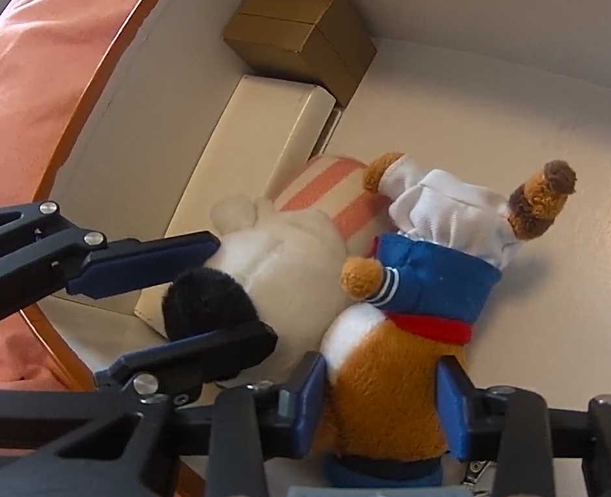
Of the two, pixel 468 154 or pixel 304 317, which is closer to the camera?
pixel 304 317

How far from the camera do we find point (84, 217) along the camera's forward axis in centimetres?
23.0

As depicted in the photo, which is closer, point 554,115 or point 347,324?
point 347,324

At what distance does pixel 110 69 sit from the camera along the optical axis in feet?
0.693

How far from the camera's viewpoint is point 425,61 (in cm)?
25.5

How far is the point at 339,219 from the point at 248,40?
121 millimetres

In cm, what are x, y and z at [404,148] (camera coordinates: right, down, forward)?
(5.1, -5.2, 24.7)

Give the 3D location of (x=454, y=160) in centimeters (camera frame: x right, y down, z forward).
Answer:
(7.3, -4.4, 23.2)

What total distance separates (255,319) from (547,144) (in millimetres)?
159

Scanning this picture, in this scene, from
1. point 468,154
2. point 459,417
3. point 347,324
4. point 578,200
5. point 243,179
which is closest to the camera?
point 459,417

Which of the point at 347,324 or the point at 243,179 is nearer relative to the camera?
the point at 347,324

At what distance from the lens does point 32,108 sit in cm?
27.4

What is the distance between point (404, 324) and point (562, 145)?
137 millimetres

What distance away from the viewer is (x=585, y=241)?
0.191m

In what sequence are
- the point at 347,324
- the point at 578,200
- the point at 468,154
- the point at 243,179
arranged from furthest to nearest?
the point at 243,179 > the point at 468,154 > the point at 578,200 > the point at 347,324

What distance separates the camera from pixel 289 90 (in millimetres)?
257

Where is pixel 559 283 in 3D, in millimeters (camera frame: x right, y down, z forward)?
(110, 15, 192)

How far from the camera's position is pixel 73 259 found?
16.2 cm

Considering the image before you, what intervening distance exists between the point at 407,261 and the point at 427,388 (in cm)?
3.7

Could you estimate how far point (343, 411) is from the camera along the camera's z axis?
13.3cm

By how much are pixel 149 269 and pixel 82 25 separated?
0.224m

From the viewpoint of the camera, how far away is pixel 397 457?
0.129 meters

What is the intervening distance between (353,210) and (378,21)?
13.0 cm
